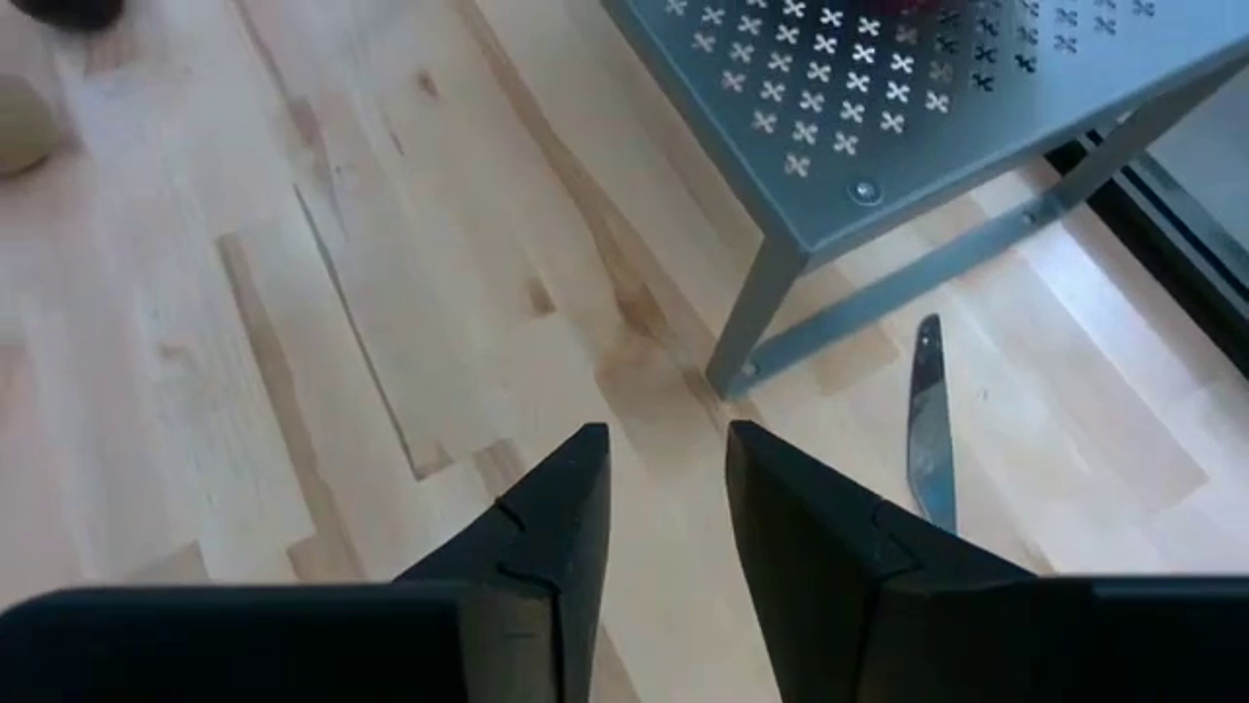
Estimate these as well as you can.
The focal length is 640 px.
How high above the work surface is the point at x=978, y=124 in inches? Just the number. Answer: 5.3
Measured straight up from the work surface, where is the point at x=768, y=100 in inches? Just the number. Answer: 5.3
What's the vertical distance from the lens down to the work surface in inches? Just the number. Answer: 10.7
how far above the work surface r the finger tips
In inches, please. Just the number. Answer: 6.5
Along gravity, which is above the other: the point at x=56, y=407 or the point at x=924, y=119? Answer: point at x=924, y=119
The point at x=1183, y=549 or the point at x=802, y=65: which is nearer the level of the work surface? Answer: point at x=1183, y=549
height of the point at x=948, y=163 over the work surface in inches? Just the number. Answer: 5.3
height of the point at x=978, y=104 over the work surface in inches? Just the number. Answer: 5.3
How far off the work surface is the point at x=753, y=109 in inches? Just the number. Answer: 5.3
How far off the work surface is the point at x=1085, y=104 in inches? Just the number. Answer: 5.3
